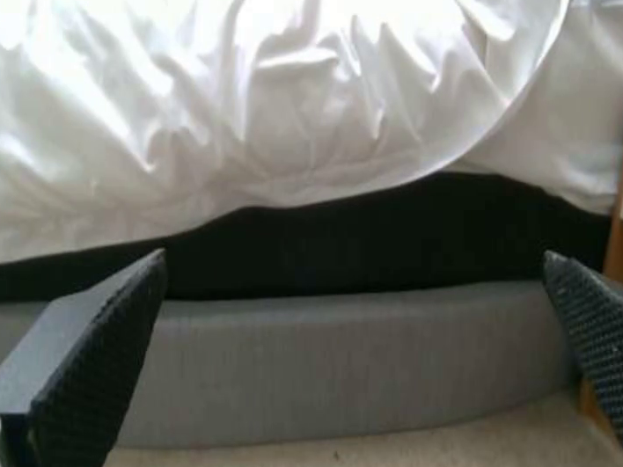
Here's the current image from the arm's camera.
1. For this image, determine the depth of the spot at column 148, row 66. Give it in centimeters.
Somewhere near 43.7cm.
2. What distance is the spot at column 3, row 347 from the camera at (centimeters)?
It's roughly 56.3cm from the lens.
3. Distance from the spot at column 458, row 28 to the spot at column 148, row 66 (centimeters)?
About 32.9cm, straight-line.
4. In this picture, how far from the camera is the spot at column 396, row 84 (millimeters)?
Roughly 475mm from the viewpoint.
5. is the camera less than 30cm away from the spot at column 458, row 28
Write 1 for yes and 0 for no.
0
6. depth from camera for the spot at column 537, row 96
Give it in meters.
Somewhere near 0.569m.
